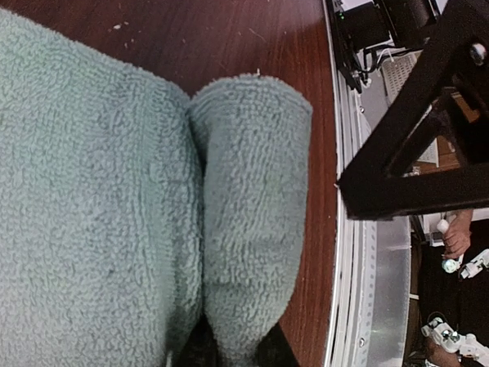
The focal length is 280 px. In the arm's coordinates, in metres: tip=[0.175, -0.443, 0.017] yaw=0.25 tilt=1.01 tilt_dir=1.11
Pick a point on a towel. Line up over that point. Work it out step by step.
Towel: at (133, 208)
Going straight down, the gripper lands at: (231, 320)
Gap right in the image ≈ -0.044 m
Gap up in the image ≈ 0.038 m
Image right, in the arm's axes = (cos(yaw), sin(yaw)) = (cos(0.25), sin(0.25)) = (0.969, 0.247)
Image up, in the arm's axes = (-sin(yaw), cos(yaw)) = (-0.247, 0.969)
Move = gap right × image right + gap up × image up = -0.044 × (0.969, 0.247) + 0.038 × (-0.247, 0.969) = (-0.052, 0.026) m
New position = tip + move = (0.175, -0.443) + (-0.052, 0.026) = (0.123, -0.417) m
Distance to move = √((-0.052)² + 0.026²) = 0.058 m
Lined up before moving (within 0.02 m)? 0.058 ≥ 0.02, so no
